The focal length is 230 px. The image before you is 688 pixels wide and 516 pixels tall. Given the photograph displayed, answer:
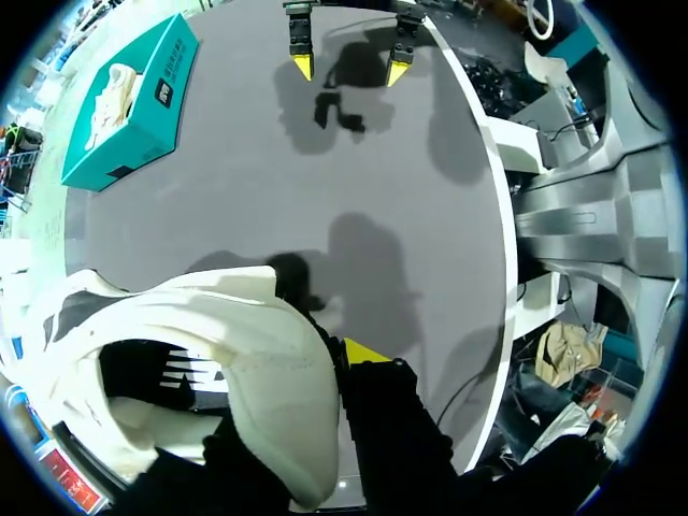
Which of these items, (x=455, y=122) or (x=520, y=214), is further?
(x=520, y=214)

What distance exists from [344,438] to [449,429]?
25.6 cm

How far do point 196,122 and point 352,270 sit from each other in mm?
410

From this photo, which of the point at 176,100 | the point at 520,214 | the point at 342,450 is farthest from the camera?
the point at 520,214

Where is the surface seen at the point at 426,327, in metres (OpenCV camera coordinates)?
(0.154, 0.121, 0.358)

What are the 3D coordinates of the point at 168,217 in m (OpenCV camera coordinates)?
(-0.307, -0.072, 0.328)

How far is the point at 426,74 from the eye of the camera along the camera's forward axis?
0.340m

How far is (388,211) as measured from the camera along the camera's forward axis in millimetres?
347

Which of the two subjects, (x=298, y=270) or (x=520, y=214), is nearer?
(x=298, y=270)

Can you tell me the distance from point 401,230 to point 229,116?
36.9cm

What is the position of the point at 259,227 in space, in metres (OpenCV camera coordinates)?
(-0.119, -0.046, 0.338)

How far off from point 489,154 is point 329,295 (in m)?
0.424

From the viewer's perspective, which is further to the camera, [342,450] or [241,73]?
[342,450]

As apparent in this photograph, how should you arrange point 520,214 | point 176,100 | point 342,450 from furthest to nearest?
1. point 520,214
2. point 342,450
3. point 176,100

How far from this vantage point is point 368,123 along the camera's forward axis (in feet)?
1.112

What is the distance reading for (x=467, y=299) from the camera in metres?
0.360

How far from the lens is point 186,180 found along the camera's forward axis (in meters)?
0.327

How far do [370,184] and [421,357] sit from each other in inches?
12.25

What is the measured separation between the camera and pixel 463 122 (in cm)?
34.8

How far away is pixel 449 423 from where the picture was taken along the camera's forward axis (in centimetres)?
37.3

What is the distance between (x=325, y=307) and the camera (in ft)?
1.142

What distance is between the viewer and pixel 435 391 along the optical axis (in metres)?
0.365

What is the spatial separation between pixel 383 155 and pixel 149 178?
1.479 ft
